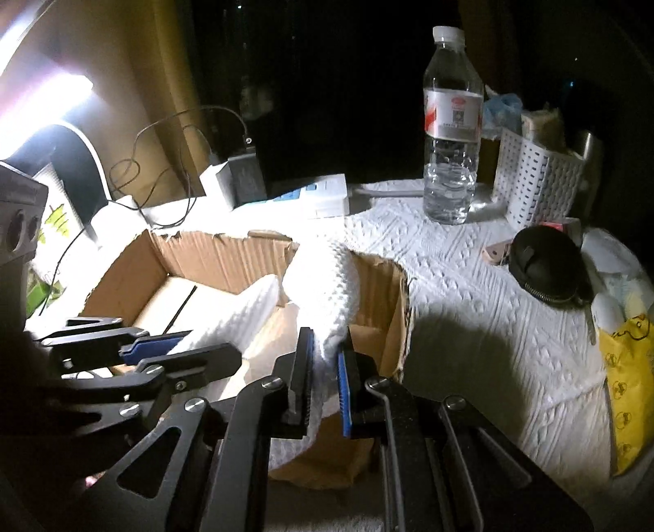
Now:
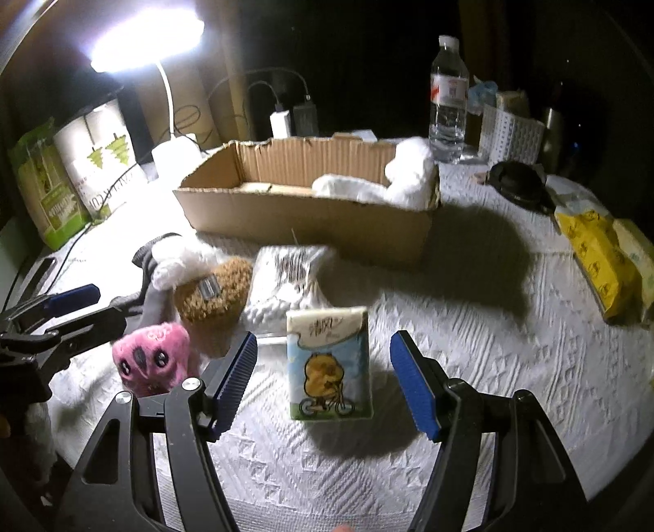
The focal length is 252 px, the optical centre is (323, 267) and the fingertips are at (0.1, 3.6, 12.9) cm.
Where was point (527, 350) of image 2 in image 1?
out of view
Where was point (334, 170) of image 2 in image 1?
[259, 278]
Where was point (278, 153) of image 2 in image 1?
[191, 248]
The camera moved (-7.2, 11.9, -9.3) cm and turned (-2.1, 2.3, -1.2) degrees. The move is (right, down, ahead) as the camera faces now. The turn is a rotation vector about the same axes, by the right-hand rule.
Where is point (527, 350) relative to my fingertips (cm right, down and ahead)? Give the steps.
In image 1: out of view, so can't triangulate
Depth ~ 14.3 cm
Right of the camera ~ 16.2 cm
Down from the camera ~ 6.6 cm
Offset = (right, down, depth) - fingertips = (16.2, 6.6, 14.3) - (0.1, 3.6, 12.9) = (16.1, 3.0, 1.4) cm
Would the fingertips close on that exact spot? no
